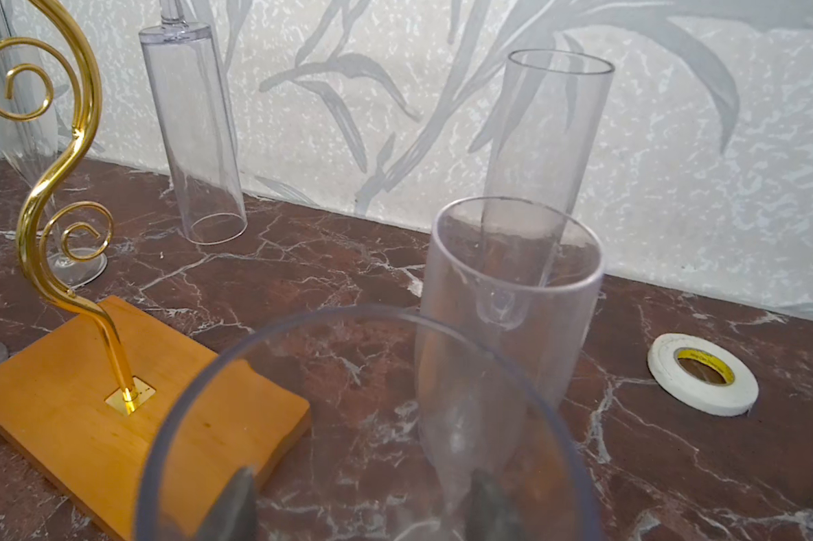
Would a 100 mm advance of the TCP along its approach vector fall short of the tape roll?
=> Yep
Determine the left-right offset of the tape roll from the fingertips.
=> 279 mm to the right
